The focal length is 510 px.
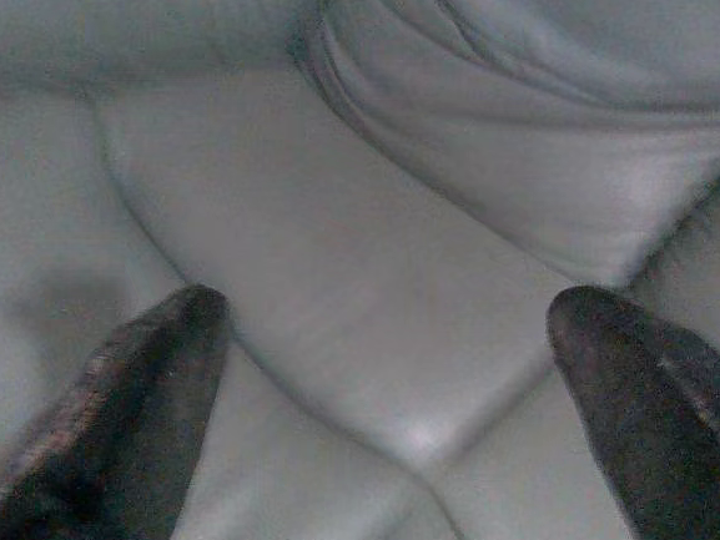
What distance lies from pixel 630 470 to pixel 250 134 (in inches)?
21.78

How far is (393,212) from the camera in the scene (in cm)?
52.4

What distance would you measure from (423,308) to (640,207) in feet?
0.773

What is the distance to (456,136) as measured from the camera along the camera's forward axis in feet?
1.766

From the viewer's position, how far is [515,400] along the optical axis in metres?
0.431

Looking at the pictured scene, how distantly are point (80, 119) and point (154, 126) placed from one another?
74mm

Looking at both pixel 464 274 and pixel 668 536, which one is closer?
pixel 668 536

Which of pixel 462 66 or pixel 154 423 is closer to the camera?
pixel 154 423

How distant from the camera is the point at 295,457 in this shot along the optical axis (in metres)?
0.365

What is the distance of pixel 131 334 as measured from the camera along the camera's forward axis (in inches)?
2.98

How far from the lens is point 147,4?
1.852 ft

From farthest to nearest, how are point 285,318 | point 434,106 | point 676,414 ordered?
point 434,106 → point 285,318 → point 676,414

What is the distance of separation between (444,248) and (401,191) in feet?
0.283

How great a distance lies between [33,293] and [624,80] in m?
0.540

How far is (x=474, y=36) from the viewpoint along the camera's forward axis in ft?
1.676

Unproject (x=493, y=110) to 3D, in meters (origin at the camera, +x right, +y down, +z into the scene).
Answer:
(0.136, -0.162, 0.515)

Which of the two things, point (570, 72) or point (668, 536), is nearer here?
point (668, 536)

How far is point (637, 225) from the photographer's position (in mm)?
492

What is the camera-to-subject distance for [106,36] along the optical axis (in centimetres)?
55.7

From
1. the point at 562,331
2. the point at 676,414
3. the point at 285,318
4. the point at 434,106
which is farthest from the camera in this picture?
the point at 434,106

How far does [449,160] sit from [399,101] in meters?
0.088

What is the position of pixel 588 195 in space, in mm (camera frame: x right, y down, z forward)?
(224, -73, 494)

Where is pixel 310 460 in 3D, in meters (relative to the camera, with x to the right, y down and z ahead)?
(-0.036, 0.139, 0.367)
